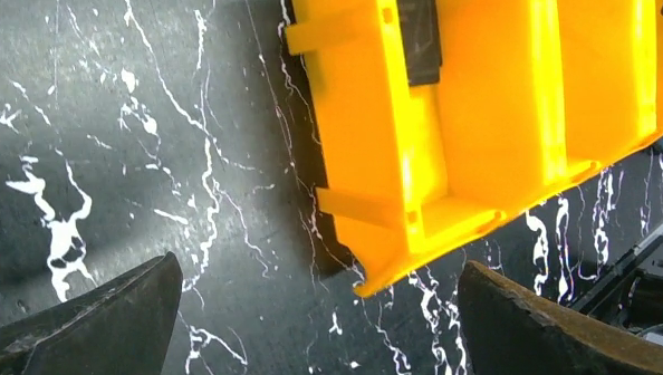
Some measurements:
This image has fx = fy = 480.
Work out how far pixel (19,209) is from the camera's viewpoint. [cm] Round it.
20 cm.
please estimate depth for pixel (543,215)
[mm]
426 mm.
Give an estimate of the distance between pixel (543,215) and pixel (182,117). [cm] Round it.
33 cm.
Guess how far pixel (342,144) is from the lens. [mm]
253 mm.
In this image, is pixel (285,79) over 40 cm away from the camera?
No.
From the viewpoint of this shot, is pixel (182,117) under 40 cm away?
Yes.
